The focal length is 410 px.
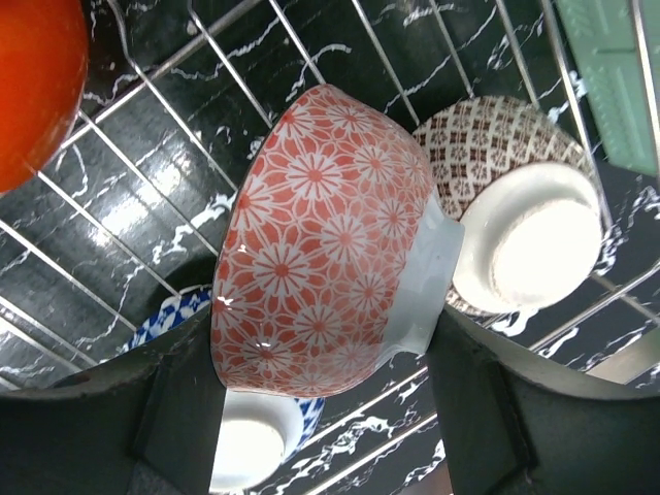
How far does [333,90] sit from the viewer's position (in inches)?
4.96

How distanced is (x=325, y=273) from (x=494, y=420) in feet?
0.164

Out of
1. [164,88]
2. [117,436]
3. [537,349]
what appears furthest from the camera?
[537,349]

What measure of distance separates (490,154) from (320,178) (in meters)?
0.100

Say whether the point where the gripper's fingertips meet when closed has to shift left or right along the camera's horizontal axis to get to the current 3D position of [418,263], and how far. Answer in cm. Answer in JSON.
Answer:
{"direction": "right", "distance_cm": 2.5}

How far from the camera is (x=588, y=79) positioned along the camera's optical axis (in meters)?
0.229

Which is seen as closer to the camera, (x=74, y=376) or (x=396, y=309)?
(x=74, y=376)

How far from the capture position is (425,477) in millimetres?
371

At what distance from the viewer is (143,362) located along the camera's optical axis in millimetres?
85

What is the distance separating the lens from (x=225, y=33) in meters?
0.186

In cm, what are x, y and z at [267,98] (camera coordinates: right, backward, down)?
(-3.3, -20.2, -7.7)

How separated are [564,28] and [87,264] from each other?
29.1 cm

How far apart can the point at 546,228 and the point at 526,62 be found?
11.3 cm

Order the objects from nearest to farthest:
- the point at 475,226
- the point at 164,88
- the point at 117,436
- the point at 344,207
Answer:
1. the point at 117,436
2. the point at 344,207
3. the point at 475,226
4. the point at 164,88

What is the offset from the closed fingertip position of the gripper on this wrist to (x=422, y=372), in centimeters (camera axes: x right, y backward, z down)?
(7.0, -16.1, 7.4)

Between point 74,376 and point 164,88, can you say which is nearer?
point 74,376

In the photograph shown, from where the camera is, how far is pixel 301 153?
104 mm

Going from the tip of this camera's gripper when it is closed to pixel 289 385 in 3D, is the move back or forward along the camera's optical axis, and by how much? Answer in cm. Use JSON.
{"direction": "back", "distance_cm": 3.2}

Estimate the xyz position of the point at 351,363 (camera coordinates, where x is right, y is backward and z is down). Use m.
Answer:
(0.005, -0.116, 0.032)

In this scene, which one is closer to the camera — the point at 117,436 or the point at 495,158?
the point at 117,436

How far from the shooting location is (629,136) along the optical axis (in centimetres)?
23.2

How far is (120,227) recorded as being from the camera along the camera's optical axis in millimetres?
213

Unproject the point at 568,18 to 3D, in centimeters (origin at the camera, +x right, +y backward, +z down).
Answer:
(12.4, -21.1, -12.4)

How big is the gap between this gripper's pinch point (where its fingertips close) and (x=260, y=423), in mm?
72

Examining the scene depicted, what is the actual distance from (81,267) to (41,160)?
0.382ft

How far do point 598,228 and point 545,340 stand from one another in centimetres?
18.6

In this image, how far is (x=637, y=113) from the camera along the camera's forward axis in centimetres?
21.5
